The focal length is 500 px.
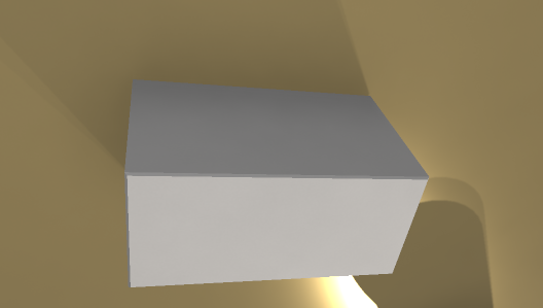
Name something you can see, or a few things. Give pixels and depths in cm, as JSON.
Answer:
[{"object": "box", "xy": [262, 185], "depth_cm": 17.2}]

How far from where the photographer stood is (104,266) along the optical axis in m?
0.270

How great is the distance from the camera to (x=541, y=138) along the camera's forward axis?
0.276m

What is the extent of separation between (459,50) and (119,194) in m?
0.177

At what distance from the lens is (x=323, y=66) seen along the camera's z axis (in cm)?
22.9

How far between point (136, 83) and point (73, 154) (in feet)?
0.154

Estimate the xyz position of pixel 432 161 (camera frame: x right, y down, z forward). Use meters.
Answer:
(0.090, 0.004, 0.271)

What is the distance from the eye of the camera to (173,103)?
0.204 metres

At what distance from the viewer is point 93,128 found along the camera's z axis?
227mm

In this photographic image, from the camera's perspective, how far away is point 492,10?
22.8 centimetres

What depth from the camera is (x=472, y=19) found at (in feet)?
0.749

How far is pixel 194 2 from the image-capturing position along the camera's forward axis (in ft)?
0.672

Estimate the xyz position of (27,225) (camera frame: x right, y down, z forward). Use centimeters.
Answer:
(-11.5, 3.4, 24.8)
